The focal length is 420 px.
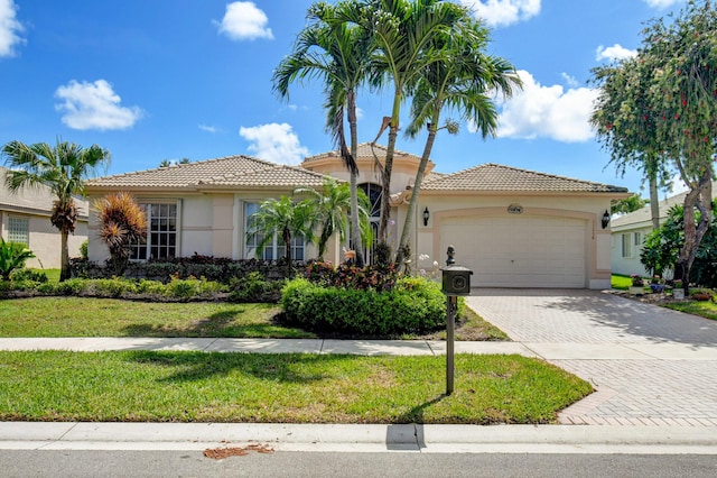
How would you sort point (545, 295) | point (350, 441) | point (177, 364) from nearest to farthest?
1. point (350, 441)
2. point (177, 364)
3. point (545, 295)

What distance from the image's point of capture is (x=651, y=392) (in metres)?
5.24

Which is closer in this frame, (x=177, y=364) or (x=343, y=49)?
(x=177, y=364)

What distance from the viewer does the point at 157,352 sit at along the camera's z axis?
6582mm

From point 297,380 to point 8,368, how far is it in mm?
4036

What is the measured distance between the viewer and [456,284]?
484 cm

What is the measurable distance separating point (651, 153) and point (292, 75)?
11998 mm

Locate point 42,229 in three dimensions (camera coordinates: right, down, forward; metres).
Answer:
(-16.52, -0.50, 21.78)

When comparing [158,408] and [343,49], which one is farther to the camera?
[343,49]

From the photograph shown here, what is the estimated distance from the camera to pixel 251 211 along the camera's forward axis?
14602mm

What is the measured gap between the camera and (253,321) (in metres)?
9.05

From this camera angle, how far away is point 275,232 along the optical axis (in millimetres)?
12133

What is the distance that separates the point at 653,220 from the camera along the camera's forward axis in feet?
70.3

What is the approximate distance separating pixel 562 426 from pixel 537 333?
4603mm

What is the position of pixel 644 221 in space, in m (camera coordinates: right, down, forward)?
(15.93, -0.97, 23.22)

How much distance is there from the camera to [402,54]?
9258 mm

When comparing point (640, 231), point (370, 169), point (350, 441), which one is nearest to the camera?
point (350, 441)

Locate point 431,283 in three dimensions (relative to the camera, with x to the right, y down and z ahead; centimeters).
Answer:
(170, 103, 968)

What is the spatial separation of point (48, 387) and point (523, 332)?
26.3 feet

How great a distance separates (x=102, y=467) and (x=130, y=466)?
0.23 m

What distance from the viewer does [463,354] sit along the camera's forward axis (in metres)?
6.75

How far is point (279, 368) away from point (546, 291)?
12.2 m

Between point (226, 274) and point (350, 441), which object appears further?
point (226, 274)
